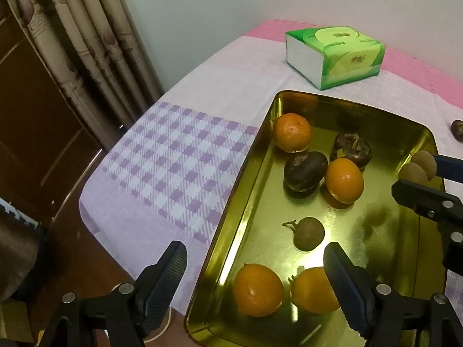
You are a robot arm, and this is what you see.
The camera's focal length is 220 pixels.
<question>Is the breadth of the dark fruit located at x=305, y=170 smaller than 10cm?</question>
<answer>yep</answer>
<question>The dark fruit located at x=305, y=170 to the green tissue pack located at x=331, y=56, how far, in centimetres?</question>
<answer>17.1cm</answer>
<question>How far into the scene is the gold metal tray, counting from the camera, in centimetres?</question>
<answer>17.5cm or so.</answer>
